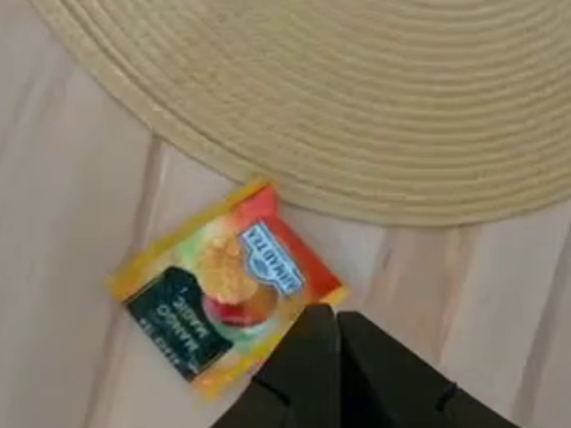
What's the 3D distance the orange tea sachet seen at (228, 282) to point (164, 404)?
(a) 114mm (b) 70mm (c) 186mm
b
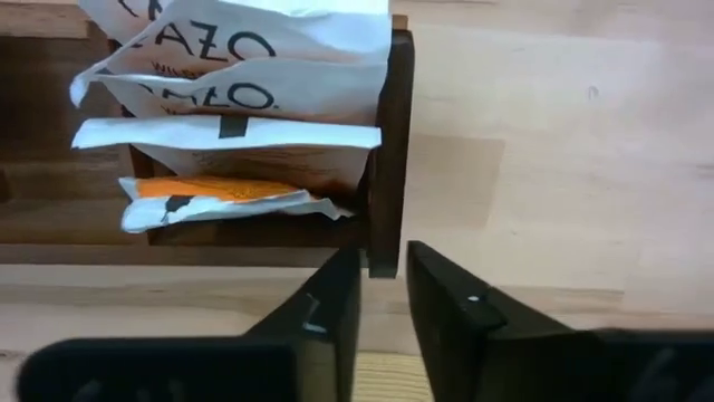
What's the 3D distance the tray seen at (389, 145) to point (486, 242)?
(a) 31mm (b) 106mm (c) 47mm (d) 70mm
b
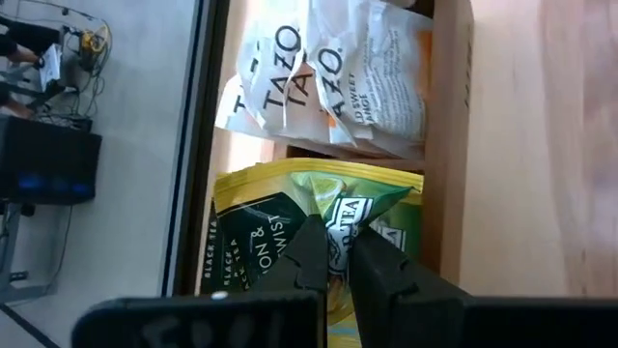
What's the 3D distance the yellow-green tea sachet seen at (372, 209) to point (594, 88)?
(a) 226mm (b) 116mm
b
